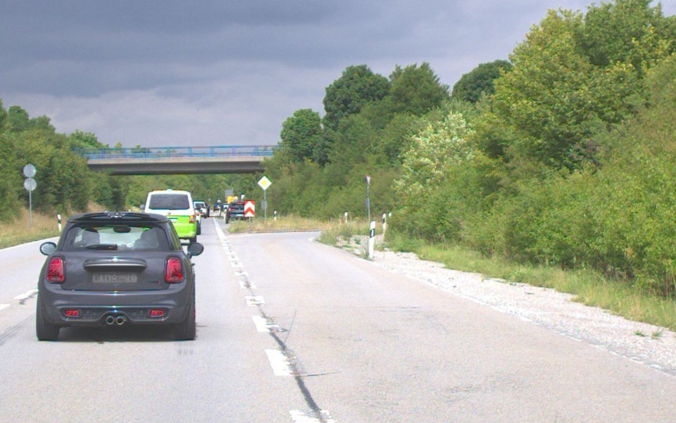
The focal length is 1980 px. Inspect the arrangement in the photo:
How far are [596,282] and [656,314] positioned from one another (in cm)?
839

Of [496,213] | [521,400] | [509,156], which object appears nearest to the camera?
[521,400]

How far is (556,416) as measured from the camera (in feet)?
47.5

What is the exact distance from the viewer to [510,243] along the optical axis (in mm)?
53832

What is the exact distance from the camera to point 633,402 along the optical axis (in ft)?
50.7

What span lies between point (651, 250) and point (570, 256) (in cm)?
845

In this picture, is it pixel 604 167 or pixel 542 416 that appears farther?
pixel 604 167

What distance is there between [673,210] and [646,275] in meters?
4.02

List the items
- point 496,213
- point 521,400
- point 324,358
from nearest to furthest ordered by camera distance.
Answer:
point 521,400, point 324,358, point 496,213

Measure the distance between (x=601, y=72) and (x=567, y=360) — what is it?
119 feet

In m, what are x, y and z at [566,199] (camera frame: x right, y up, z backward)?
(5.32, 0.27, -46.36)

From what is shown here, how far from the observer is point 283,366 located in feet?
62.3

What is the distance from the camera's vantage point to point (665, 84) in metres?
54.2

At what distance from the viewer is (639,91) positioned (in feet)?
178

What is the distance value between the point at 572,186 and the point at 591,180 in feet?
1.59

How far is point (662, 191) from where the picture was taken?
37705 millimetres

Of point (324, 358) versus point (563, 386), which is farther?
point (324, 358)

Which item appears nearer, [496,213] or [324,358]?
[324,358]

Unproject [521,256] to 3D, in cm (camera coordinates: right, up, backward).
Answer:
(483, -117, -5240)

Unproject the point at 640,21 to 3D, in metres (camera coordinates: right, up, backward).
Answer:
(8.49, 5.30, -55.85)

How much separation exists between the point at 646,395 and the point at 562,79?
135ft

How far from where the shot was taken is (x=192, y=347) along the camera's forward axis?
21.3 meters

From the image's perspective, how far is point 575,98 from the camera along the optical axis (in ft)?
181
